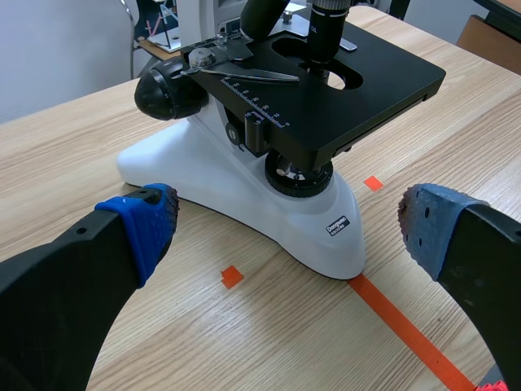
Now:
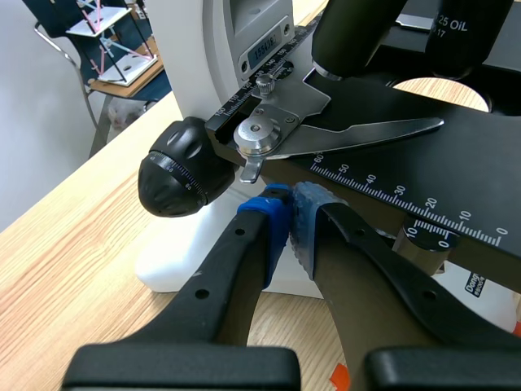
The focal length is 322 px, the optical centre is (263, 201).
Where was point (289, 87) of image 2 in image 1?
[235, 44]
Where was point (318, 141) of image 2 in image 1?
[232, 70]
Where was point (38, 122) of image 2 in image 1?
[84, 59]
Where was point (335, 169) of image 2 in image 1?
[232, 84]
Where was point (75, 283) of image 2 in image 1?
[70, 163]
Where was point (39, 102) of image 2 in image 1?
[91, 42]
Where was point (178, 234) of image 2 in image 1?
[155, 143]
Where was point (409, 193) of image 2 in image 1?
[259, 101]
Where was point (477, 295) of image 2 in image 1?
[332, 234]
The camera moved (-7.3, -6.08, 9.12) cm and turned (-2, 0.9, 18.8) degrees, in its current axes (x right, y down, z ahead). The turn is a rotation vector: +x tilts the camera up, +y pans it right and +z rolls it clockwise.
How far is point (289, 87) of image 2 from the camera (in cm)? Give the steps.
Match in image 1: (235, 44)
Lens distortion: small
Without the rotation = (235, 44) rotated by (2, -0.9, -18.8) degrees = (177, 48)
Shift in x = 177 - 289 = -112 px
Pixels from centre = 177 - 263 = -86 px
Depth = (focal length × move right - pixels from centre × move ahead) / shift = (322 × (-7.3) - (-86) × 9.12) / (-112) = (-2350.6 - (-784.32)) / (-112) = -1566.28 / (-112) = 14.0 cm
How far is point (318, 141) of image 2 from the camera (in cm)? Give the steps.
Match in image 1: (232, 70)
Lens distortion: small
Without the rotation = (232, 70) rotated by (2, -0.9, -18.8) degrees = (183, 75)
Shift in x = 183 - 318 = -135 px
Pixels from centre = 183 - 263 = -80 px
Depth = (focal length × move right - pixels from centre × move ahead) / shift = (322 × (-7.3) - (-80) × 9.12) / (-135) = (-2350.6 - (-729.6)) / (-135) = -1621 / (-135) = 12.0 cm
